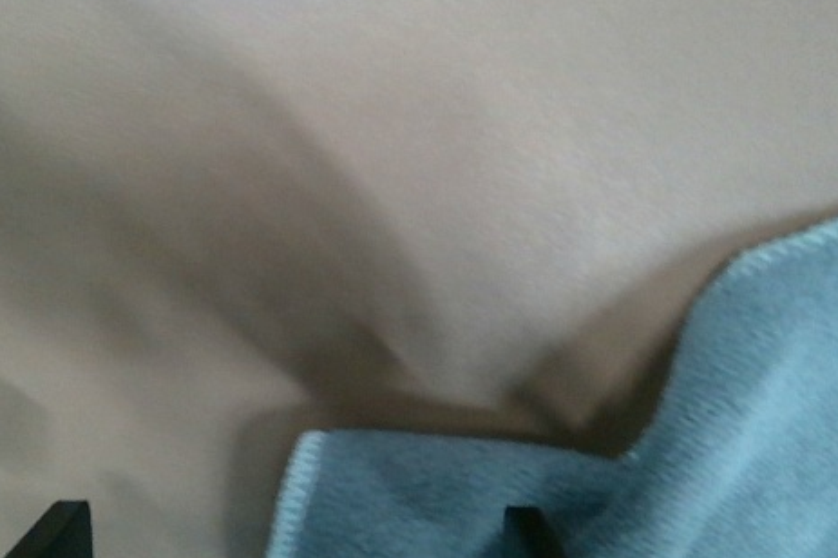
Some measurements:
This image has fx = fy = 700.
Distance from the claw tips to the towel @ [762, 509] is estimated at 12 cm.
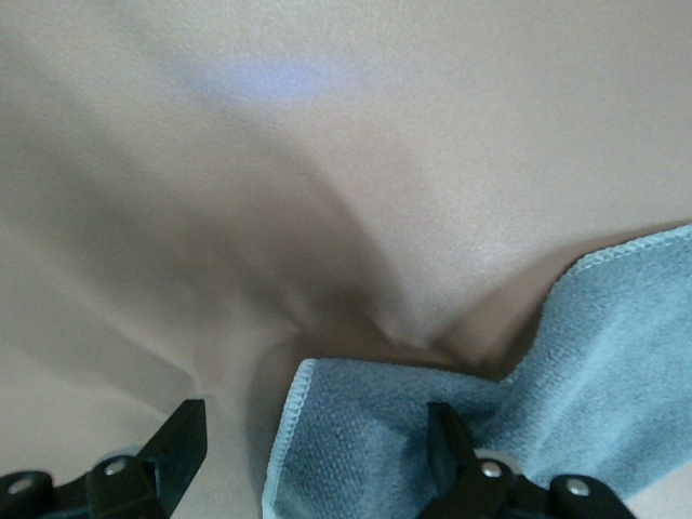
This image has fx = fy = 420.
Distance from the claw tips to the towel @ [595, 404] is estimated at 11 cm.
